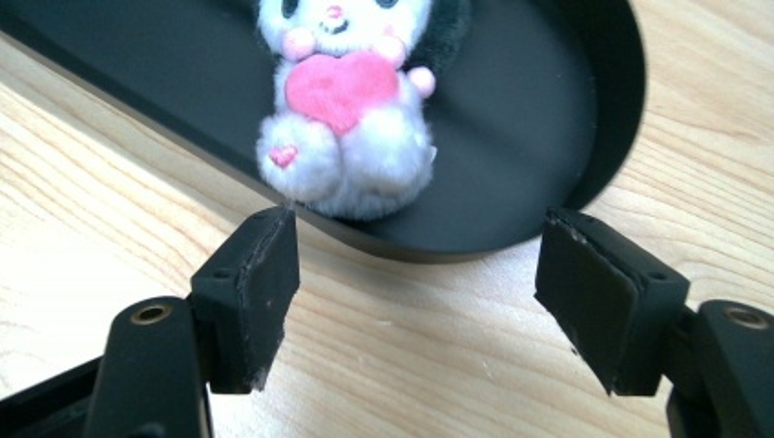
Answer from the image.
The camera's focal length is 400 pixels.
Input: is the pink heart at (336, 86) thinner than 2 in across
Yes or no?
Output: yes
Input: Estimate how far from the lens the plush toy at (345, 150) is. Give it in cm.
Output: 10.7 cm
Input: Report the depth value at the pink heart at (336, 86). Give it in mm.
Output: 107 mm
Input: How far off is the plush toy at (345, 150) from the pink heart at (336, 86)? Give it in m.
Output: 0.017 m
